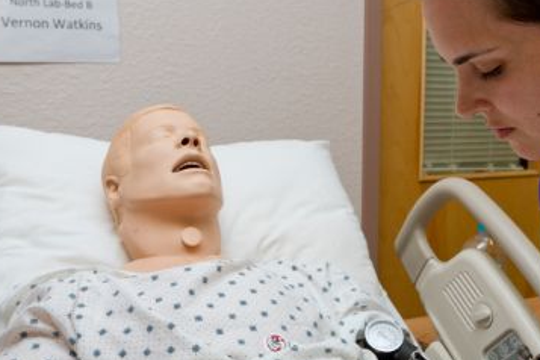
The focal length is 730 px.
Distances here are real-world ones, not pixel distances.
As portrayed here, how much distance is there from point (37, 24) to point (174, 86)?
0.37 m

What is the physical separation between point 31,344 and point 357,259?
2.68 ft

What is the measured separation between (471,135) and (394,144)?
0.37m

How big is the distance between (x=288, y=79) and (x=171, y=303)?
102 cm

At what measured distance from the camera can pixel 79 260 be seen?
5.31ft

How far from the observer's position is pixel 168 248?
5.18 feet

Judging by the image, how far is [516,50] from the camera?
0.89 m

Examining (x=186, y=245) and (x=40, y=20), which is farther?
(x=40, y=20)

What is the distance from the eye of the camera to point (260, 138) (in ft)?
7.07

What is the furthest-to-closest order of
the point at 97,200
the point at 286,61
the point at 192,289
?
the point at 286,61
the point at 97,200
the point at 192,289

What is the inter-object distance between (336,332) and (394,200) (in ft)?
3.63

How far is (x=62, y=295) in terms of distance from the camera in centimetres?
133

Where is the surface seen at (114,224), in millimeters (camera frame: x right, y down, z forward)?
(-349, 101, 1704)

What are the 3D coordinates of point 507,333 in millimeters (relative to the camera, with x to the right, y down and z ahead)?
(468, 303, 1407)

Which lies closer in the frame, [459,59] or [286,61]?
[459,59]

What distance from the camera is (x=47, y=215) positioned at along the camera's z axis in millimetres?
1677

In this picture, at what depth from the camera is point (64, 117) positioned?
6.36 feet

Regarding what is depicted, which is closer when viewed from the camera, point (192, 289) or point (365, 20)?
point (192, 289)

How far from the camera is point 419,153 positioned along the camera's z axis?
96.6 inches

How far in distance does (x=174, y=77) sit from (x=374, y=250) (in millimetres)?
852

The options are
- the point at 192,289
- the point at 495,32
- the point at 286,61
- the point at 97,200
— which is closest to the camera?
the point at 495,32

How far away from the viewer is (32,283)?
1.46m

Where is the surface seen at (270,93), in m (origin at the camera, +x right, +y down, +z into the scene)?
(0.00, -0.25, 2.15)
